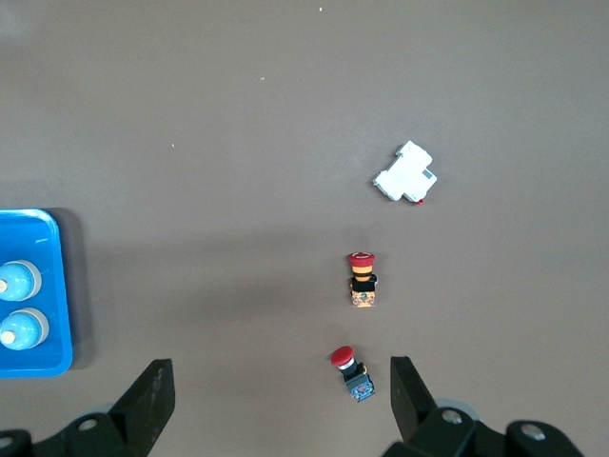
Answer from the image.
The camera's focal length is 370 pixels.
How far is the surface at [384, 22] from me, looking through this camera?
~523 millimetres
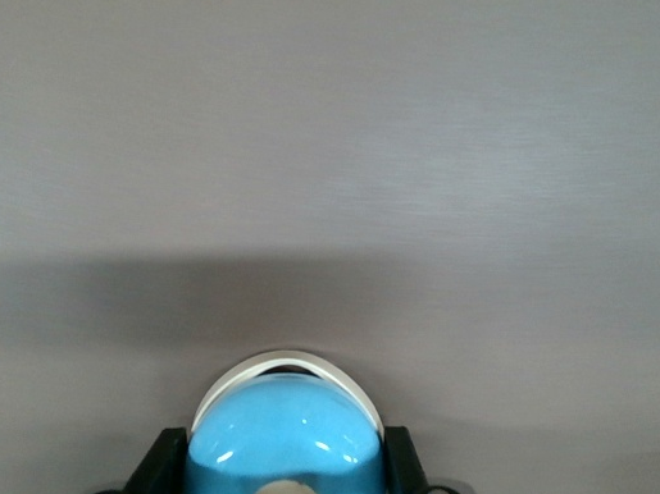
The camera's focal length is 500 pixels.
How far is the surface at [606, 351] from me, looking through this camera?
~158 millimetres
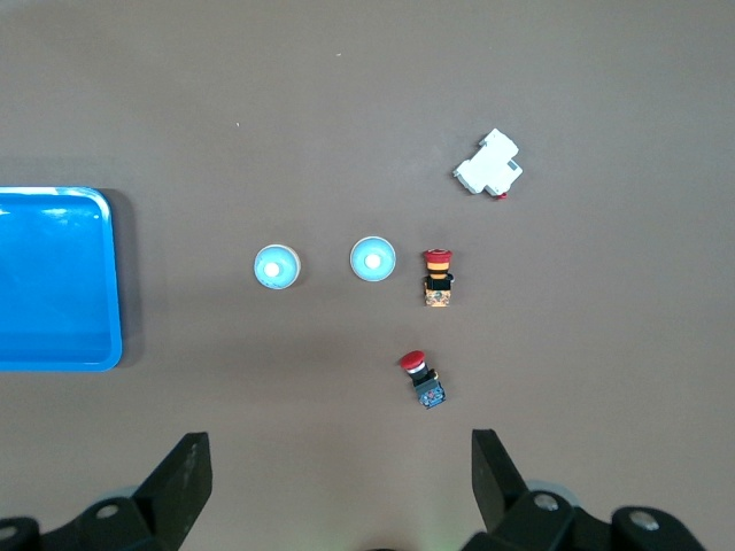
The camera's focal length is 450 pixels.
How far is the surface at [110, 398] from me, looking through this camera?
~678 millimetres
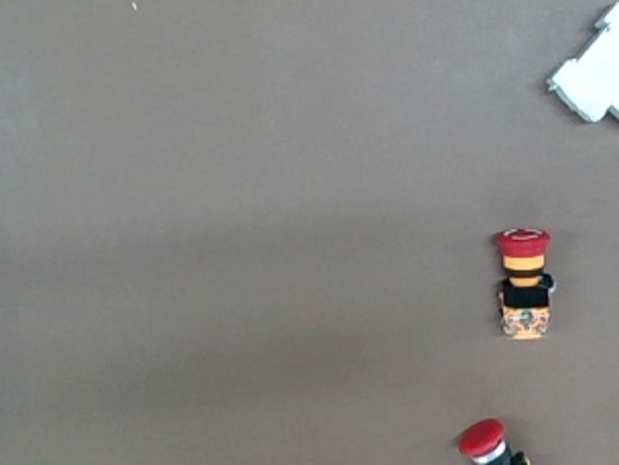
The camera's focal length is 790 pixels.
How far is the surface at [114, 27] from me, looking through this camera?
~600 millimetres
